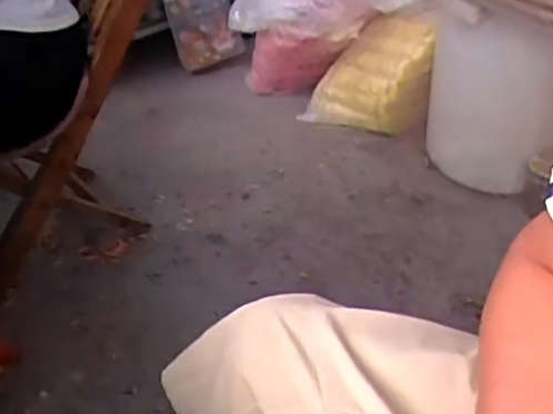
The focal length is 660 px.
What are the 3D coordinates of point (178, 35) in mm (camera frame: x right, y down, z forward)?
(-252, -445, 1704)

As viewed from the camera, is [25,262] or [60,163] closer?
[60,163]

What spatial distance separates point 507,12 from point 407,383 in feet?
2.655

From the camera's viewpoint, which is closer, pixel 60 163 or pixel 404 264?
pixel 60 163

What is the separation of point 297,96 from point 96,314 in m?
0.762

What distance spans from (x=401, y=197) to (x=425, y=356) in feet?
3.000

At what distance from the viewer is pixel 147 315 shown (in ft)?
3.808

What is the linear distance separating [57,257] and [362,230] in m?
0.619

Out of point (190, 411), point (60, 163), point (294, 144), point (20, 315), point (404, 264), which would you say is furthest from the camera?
point (294, 144)

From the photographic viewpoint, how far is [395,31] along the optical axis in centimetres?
144.6

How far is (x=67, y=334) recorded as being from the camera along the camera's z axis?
1133 mm

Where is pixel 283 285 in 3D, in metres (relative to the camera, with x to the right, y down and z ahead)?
(0.014, 0.147, 1.235)

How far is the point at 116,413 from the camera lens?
3.373 ft

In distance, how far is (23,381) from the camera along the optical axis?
1.078 meters

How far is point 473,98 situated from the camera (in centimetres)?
121.0

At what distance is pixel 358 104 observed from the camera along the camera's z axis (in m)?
1.532

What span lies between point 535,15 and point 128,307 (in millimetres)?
856

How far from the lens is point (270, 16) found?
1442mm

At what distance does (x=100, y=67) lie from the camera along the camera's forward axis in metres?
1.024

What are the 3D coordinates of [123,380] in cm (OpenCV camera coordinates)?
(-24.9, 28.2, 107.1)

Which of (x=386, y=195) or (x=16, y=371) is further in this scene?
(x=386, y=195)

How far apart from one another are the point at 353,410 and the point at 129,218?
0.860m

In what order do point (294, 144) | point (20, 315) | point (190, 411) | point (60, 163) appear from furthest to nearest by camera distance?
point (294, 144) > point (20, 315) > point (60, 163) > point (190, 411)
